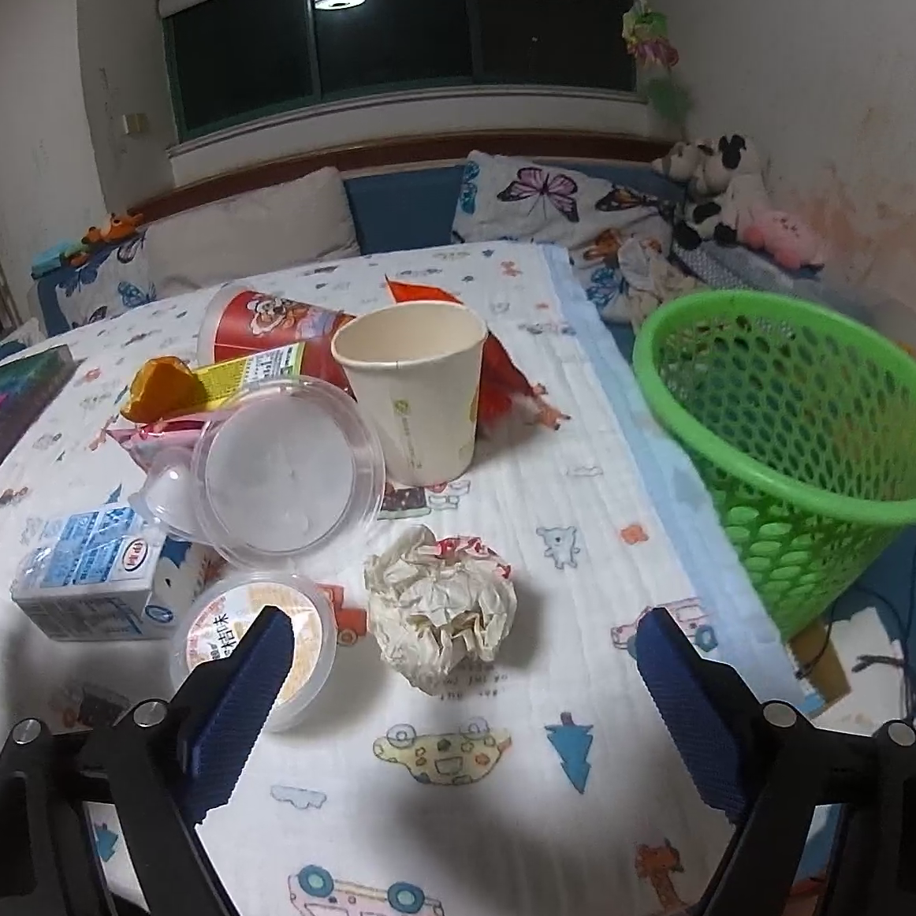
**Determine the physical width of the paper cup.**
2.4 inches.

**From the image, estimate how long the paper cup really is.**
3.9 inches.

